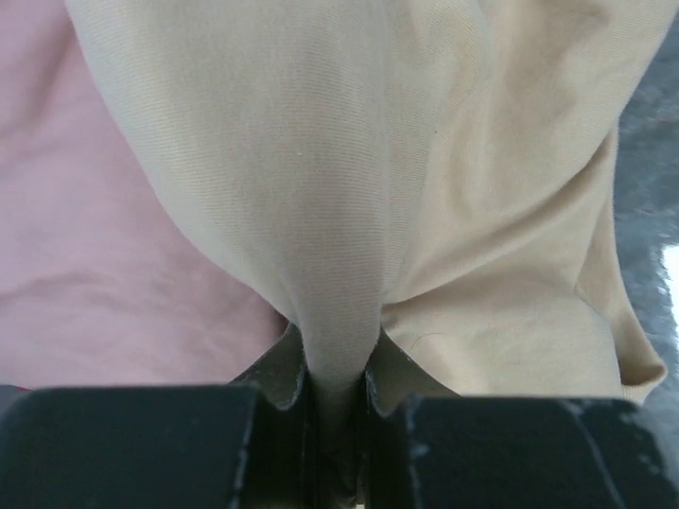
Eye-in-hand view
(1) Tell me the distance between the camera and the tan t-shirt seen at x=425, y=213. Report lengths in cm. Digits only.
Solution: 15.3
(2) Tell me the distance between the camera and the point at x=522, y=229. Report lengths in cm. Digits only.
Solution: 16.3
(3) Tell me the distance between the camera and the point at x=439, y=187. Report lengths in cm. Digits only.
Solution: 15.2
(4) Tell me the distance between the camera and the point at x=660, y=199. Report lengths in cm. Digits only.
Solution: 17.5
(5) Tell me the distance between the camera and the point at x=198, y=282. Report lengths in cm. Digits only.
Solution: 20.5
